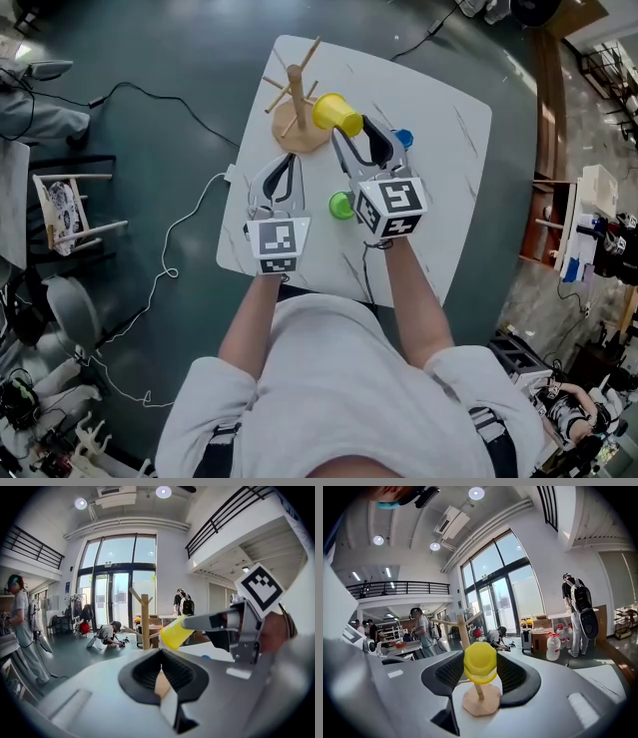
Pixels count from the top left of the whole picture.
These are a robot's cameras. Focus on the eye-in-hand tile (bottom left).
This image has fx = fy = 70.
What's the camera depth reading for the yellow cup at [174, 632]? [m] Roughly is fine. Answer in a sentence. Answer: Relative to the camera, the yellow cup at [174, 632] sits at a depth of 0.2 m.
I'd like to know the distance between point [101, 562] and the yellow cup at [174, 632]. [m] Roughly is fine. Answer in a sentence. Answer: The direct distance between point [101, 562] and the yellow cup at [174, 632] works out to 3.8 m.
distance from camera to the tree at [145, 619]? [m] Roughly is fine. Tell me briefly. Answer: The depth at the tree at [145, 619] is 0.2 m.
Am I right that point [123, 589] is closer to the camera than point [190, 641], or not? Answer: No
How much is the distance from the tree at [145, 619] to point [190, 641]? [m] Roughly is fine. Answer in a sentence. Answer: The estimated distance from point [190, 641] to the tree at [145, 619] is 2.4 m.
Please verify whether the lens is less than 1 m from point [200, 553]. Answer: No
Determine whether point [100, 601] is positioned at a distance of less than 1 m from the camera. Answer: No
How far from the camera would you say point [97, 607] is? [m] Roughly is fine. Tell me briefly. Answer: Point [97, 607] sits 2.4 m from the camera.
